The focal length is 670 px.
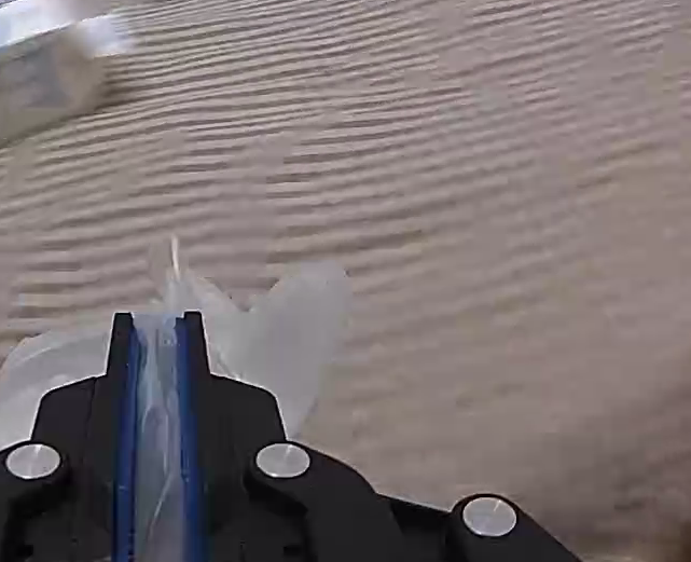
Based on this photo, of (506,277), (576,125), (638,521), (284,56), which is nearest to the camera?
(638,521)

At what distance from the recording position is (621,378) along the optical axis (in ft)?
0.898

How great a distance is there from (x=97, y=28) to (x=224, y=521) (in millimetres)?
421

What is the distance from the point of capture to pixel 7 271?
32.6cm

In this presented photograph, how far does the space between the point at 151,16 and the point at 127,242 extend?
28.9 centimetres

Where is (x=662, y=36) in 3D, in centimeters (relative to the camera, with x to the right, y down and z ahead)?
(25.5, -16.8, 44.6)

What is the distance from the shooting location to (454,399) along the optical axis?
0.274 m

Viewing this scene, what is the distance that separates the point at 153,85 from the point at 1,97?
11.3 cm

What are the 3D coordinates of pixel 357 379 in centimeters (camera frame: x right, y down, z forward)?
(0.6, 4.2, 28.2)

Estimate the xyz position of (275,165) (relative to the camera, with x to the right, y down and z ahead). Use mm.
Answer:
(-40, -66, 378)

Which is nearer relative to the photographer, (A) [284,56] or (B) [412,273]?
(B) [412,273]

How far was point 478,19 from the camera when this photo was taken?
482mm

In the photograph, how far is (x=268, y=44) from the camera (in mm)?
479

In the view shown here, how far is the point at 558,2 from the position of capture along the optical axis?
0.490 m

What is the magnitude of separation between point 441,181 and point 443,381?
4.93 inches

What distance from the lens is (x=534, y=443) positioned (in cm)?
26.2

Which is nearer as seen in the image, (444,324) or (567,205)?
(444,324)

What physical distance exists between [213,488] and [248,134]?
34.6 centimetres

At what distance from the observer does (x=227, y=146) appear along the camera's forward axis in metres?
0.393

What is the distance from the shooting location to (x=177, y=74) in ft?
1.505

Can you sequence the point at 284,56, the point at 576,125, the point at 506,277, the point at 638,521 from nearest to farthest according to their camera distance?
the point at 638,521 < the point at 506,277 < the point at 576,125 < the point at 284,56

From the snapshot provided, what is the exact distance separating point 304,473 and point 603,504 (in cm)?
22.6

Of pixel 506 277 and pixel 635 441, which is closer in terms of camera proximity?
pixel 635 441
